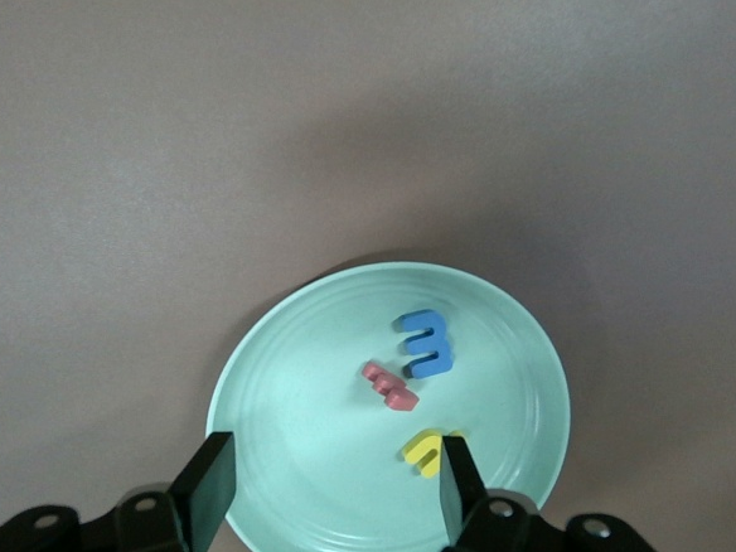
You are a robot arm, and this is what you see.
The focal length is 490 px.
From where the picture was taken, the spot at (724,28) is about 26.8 centimetres away.
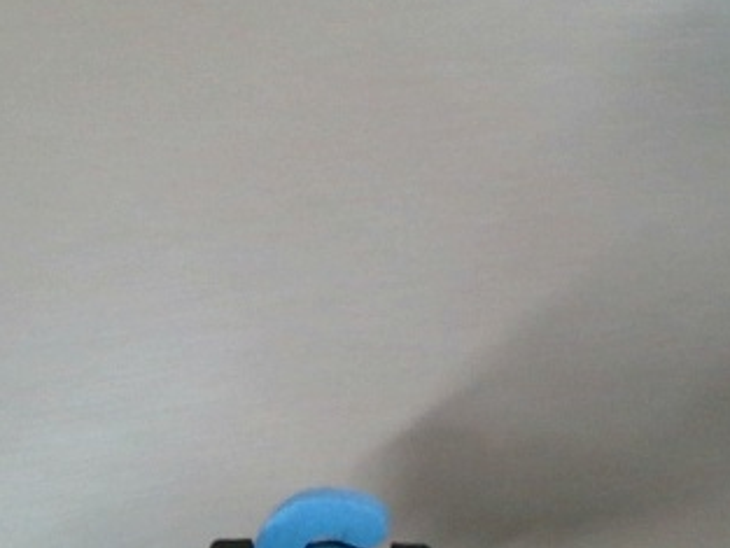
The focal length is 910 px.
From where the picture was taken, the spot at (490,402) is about 18.4 centimetres away.
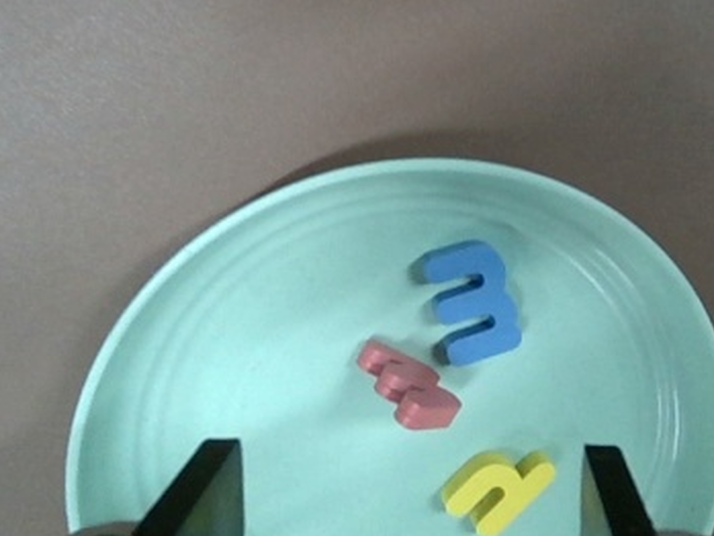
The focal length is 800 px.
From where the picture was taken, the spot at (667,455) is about 26.1 centimetres away.
